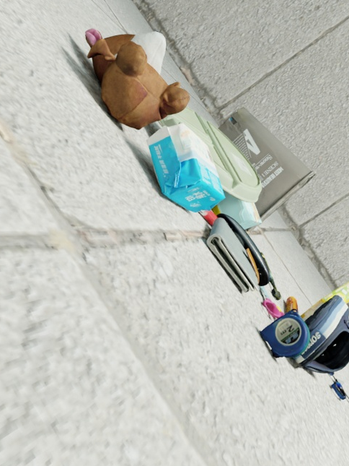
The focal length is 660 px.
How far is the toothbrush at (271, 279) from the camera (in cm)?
126.6
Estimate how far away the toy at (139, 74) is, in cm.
91.9
